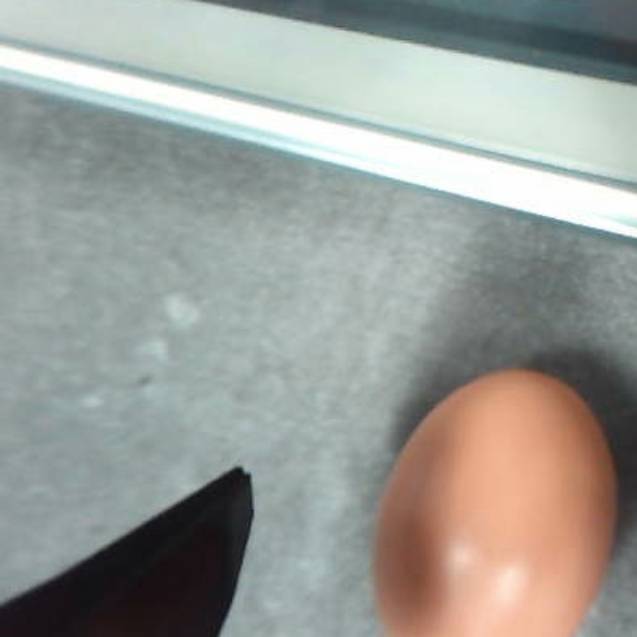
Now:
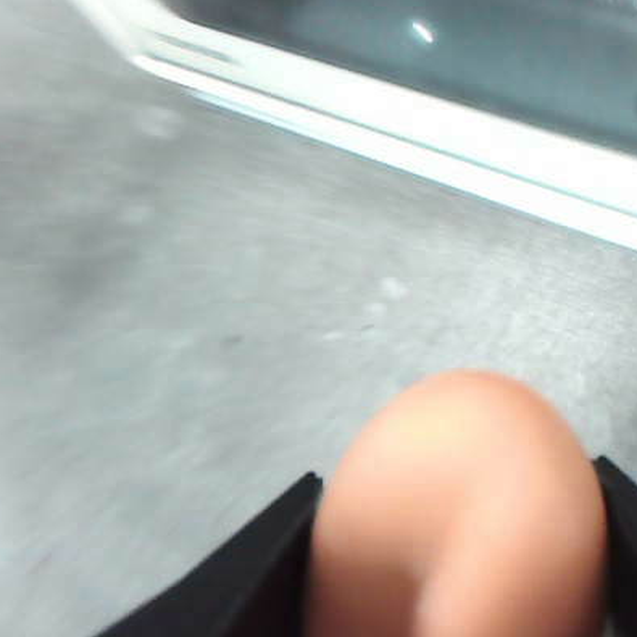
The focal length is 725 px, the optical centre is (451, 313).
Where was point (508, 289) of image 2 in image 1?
[358, 296]
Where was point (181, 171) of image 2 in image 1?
out of view
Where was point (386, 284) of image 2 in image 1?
[170, 307]
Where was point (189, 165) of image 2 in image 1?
out of view
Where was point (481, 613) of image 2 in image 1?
out of view
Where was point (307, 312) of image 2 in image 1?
[52, 364]
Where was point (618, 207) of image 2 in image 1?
[500, 146]
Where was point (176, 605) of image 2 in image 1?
on the gripper
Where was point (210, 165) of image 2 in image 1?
out of view
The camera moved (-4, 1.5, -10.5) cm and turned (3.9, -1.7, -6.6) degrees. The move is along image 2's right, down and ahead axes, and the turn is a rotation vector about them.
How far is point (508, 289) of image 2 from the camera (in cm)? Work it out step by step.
Match in image 1: (358, 296)
Lens distortion: small
With the camera's turn undone = (358, 296) rotated by (-3.9, 1.7, 6.6) degrees = (379, 336)
Shift in x = 379 - 508 = -129 px
Pixels from centre = 379 - 451 = -72 px
Depth = (focal length × move right - pixels from centre × move ahead) / shift = (725 × (-4) - (-72) × (-10.5)) / (-129) = (-2900 - 756) / (-129) = -3656 / (-129) = 28.3 cm
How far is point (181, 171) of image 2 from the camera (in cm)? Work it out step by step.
Match in image 1: out of view, so can't triangulate
Depth ≈ 32.8 cm
